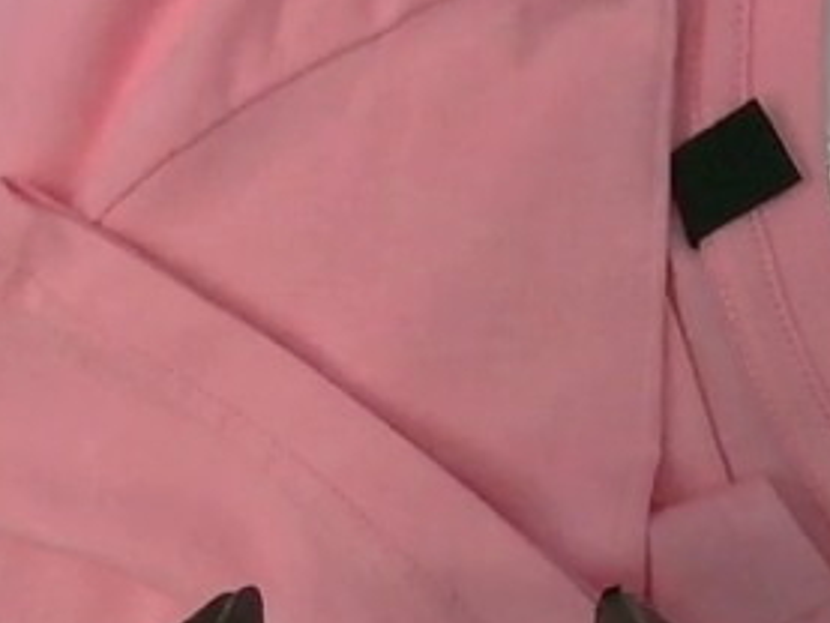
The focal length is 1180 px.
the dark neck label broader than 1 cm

yes

